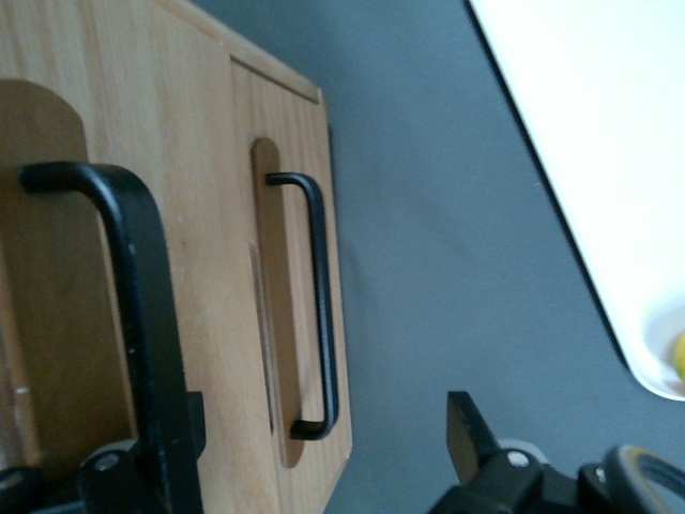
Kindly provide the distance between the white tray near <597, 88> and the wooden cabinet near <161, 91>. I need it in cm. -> 29.3
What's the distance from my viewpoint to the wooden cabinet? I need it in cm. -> 17.0
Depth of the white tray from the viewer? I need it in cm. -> 29.6
